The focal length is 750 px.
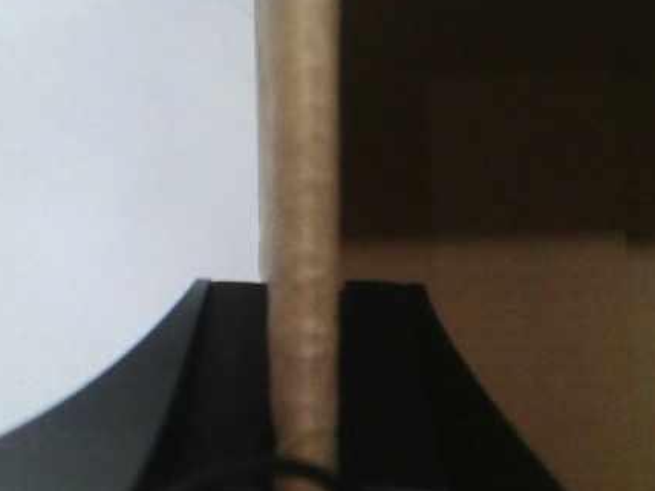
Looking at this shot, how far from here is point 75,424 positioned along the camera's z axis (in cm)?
7.7

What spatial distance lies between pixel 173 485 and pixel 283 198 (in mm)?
34

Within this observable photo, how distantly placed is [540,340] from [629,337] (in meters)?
0.038

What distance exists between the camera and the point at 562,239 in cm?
33.5

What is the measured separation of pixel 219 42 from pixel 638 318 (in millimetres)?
236

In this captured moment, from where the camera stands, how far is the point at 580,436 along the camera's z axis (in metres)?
0.332

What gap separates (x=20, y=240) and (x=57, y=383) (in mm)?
70

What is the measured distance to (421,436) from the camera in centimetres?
8.5

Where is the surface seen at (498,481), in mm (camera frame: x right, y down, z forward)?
(17, 23, 79)

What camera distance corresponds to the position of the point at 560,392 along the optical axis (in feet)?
1.091

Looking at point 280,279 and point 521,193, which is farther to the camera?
point 521,193

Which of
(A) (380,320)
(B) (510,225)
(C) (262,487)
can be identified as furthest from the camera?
(B) (510,225)

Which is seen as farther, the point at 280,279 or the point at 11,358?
the point at 11,358

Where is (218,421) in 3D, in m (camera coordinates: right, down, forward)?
(-0.012, 0.019, 0.086)

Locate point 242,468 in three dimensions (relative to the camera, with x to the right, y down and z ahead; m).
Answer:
(-0.009, 0.023, 0.080)

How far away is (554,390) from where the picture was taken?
33.2cm

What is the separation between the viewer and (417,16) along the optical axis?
33.9cm

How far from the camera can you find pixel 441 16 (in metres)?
0.340

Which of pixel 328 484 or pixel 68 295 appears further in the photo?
pixel 68 295

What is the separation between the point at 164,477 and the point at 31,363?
0.307 metres

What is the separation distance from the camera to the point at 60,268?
1.184ft

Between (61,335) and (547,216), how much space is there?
0.748 ft

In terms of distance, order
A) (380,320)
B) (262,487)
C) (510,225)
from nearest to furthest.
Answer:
1. (262,487)
2. (380,320)
3. (510,225)
